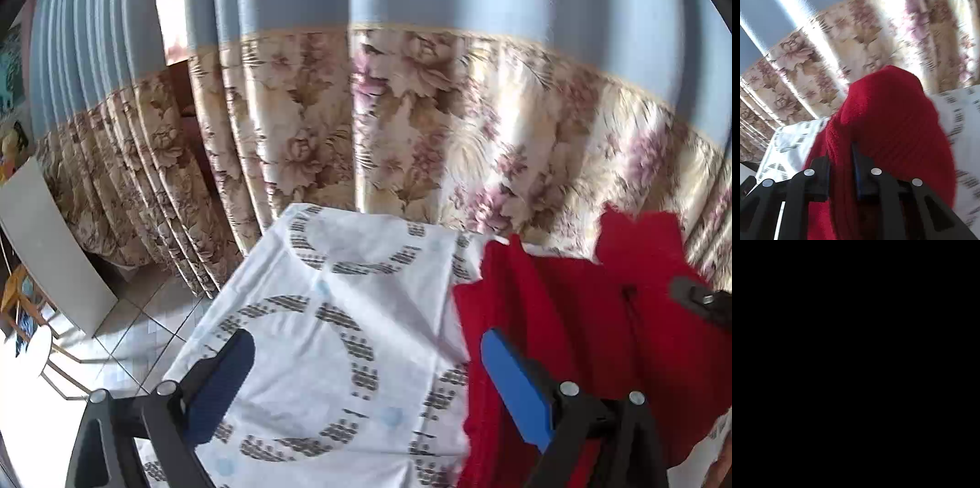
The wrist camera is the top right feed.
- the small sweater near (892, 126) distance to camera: 13.2 centimeters
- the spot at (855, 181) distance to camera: 8.2 centimeters
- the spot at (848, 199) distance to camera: 7.9 centimeters
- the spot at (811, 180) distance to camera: 7.3 centimeters
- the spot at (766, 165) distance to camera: 35.1 centimeters
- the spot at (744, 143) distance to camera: 112.3 centimeters
